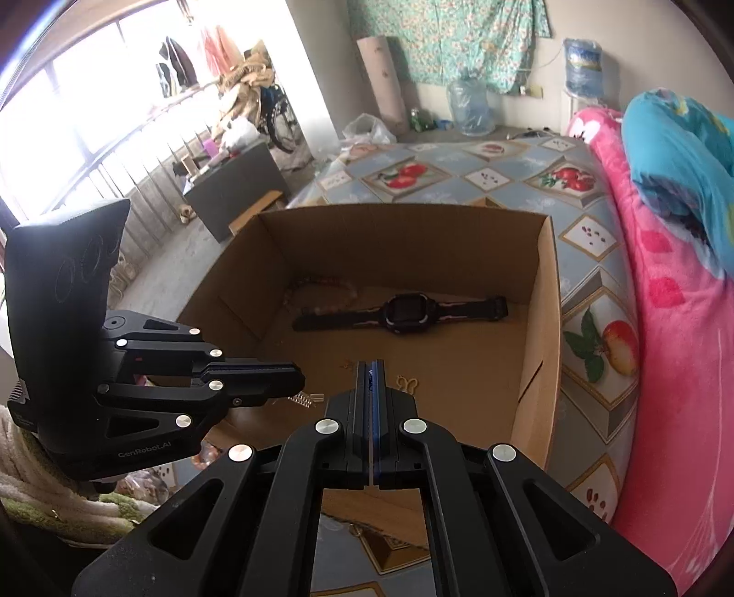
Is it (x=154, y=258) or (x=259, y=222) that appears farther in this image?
(x=154, y=258)

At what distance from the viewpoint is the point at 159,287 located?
1.393 m

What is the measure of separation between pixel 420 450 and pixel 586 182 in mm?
400

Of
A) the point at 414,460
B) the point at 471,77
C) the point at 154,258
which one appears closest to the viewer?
the point at 414,460

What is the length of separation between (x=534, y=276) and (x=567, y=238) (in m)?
0.107

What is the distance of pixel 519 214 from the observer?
0.156 m

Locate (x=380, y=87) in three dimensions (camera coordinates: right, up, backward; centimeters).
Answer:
(3.7, 144.7, -150.8)

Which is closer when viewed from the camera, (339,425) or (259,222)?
(339,425)

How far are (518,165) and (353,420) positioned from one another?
1.447ft

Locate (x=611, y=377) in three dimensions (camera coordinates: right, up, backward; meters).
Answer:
(0.175, -0.055, -0.149)

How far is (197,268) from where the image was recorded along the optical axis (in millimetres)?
1332

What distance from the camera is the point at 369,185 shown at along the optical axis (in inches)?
16.46

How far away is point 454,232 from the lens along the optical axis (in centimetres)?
19.1

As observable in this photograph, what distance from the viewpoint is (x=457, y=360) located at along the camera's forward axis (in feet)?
0.696

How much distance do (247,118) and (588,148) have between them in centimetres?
182.1

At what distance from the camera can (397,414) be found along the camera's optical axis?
0.088m

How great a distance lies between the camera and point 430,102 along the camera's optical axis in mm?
1548
